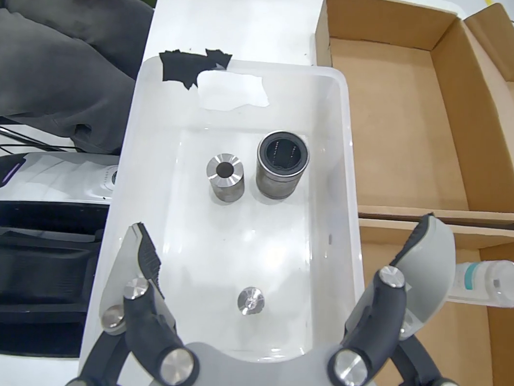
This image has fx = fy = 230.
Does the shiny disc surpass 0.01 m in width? yep
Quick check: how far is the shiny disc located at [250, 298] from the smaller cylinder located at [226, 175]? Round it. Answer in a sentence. The distance of the shiny disc from the smaller cylinder is about 0.13 m.
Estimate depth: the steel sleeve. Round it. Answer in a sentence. The steel sleeve lies at roughly 0.25 m from the camera.
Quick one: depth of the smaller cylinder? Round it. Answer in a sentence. The smaller cylinder has a depth from the camera of 0.25 m.
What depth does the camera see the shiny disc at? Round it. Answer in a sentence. The photo places the shiny disc at a depth of 0.21 m.
